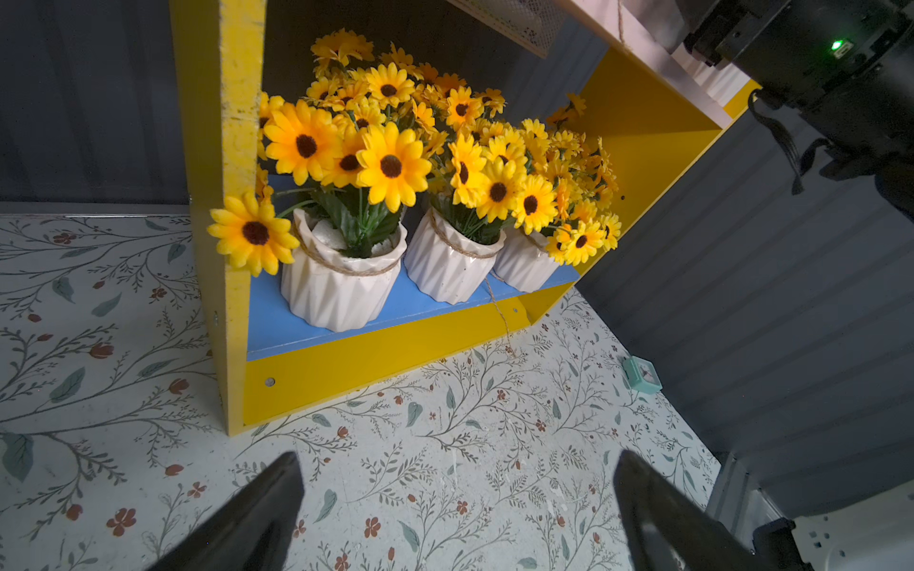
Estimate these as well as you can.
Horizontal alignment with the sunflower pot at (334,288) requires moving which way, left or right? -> Left.
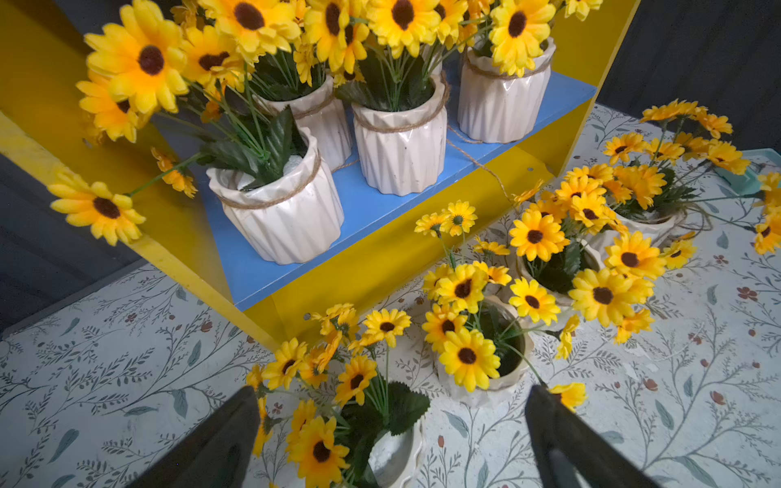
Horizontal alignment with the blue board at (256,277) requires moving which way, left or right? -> Left.
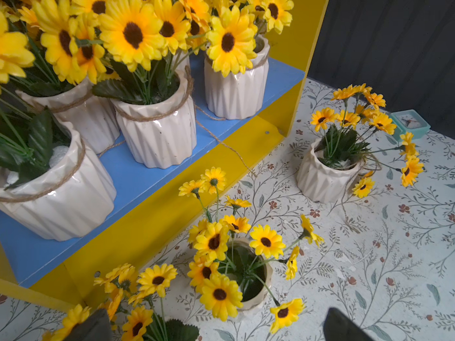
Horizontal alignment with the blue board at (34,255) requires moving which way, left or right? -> Left.
